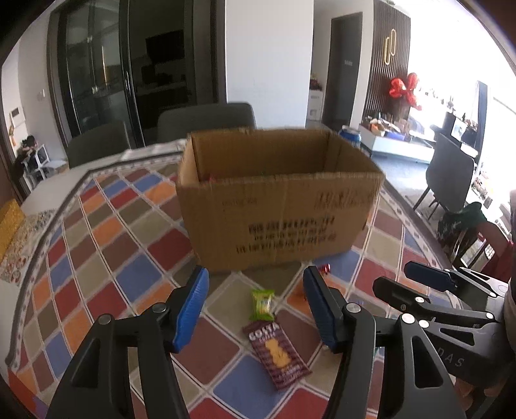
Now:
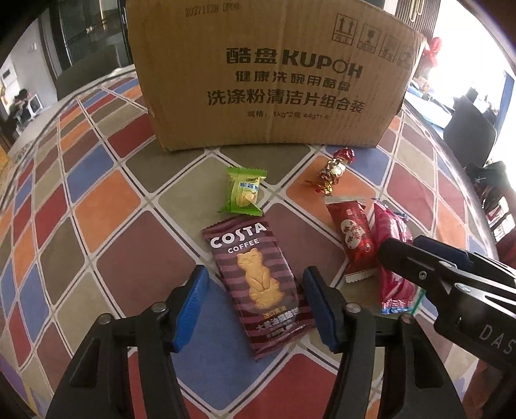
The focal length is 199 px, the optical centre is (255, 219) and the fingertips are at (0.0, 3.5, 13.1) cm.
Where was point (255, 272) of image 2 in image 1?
[275, 349]
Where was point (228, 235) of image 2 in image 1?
[258, 331]
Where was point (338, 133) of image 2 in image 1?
[320, 251]
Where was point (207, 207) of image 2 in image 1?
[241, 314]
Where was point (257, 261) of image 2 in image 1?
[275, 343]
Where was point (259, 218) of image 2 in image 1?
[273, 321]
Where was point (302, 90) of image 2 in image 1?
[294, 239]
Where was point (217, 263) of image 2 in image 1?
[253, 347]
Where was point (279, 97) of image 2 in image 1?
[280, 244]
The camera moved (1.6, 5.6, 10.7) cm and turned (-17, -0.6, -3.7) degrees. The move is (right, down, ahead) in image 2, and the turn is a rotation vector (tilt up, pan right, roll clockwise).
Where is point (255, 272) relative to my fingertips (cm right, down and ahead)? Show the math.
Same point in image 1: (275, 349)
Lens distortion: too large to triangulate
Depth by eye ≈ 11.7 cm
Right of the camera = (x − centre x) × depth / focal length = (255 − 255) × 11.7 / 199 = 0.0 cm
Down from the camera = (y − centre y) × depth / focal length = (272 − 219) × 11.7 / 199 = 3.1 cm
From the fingertips = (right, down, depth) − fingertips = (0.0, 3.1, 11.7) − (0.0, 3.5, 13.1) = (0.0, -0.4, -1.4) cm
Is that point where the fingertips would close? yes
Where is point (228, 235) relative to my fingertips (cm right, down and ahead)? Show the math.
Same point in image 1: (258, 331)
Lens distortion: too large to triangulate
Depth by eye ≈ 12.9 cm
Right of the camera = (x − centre x) × depth / focal length = (228 − 255) × 12.9 / 199 = -1.8 cm
Down from the camera = (y − centre y) × depth / focal length = (235 − 219) × 12.9 / 199 = 1.0 cm
From the fingertips = (right, down, depth) − fingertips = (-1.8, 1.0, 12.9) − (0.0, 3.5, 13.1) = (-1.8, -2.5, -0.2) cm
Is that point where the fingertips would close? no
